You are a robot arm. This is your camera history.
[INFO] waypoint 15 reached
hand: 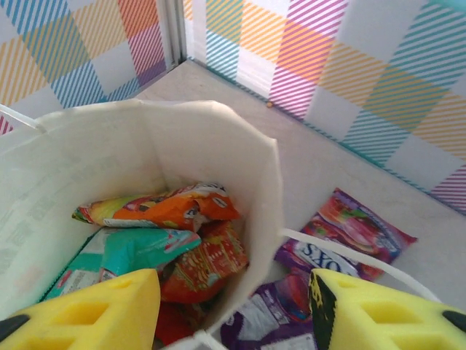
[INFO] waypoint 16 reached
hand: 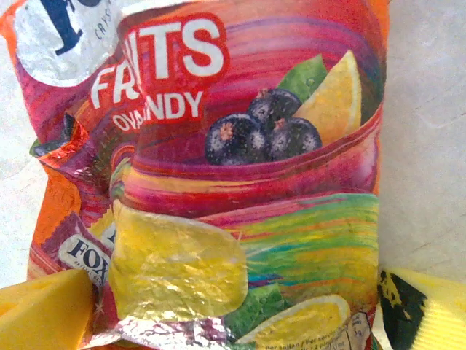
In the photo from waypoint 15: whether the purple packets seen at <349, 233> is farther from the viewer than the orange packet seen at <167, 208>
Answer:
Yep
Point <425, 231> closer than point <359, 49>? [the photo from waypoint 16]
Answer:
Nope
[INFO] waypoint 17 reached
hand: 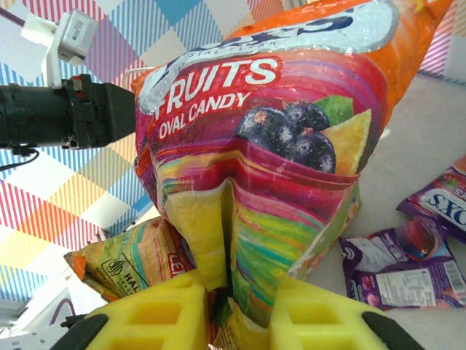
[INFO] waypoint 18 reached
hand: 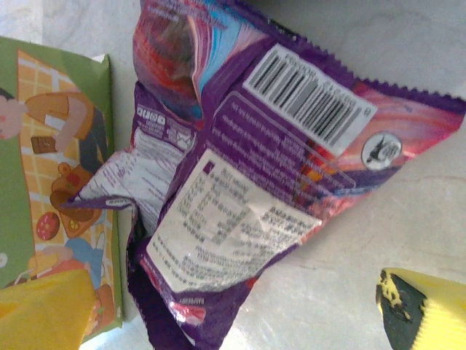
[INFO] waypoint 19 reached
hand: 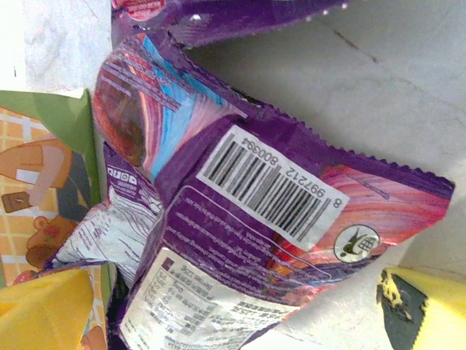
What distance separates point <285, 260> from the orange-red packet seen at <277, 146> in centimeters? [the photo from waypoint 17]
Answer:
2.6 cm
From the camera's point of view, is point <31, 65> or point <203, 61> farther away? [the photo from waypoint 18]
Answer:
Point <31, 65>
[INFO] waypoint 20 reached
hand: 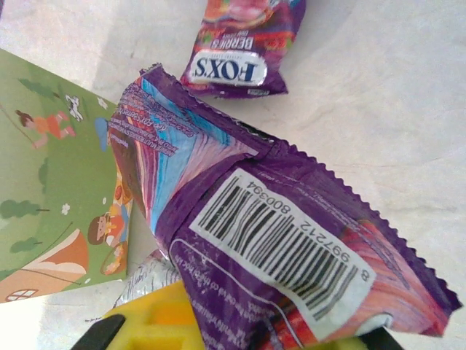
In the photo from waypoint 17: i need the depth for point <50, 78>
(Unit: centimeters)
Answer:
26.5 cm
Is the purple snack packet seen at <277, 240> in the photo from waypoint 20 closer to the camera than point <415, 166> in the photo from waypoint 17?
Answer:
Yep
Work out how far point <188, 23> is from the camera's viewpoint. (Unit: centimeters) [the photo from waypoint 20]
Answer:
36.4 cm
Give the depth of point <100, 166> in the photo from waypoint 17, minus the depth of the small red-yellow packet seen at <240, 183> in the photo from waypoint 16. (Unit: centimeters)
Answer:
56.4 cm
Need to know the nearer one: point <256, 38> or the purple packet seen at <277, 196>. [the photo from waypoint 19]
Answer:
The purple packet seen at <277, 196>
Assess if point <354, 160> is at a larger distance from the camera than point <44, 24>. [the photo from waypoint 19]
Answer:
Nope
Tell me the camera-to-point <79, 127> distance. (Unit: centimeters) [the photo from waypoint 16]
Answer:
8.1 cm
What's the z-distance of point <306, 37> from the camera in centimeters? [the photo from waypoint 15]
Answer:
46.8 cm
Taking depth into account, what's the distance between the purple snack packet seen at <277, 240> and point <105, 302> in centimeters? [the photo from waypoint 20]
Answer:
36.5 cm
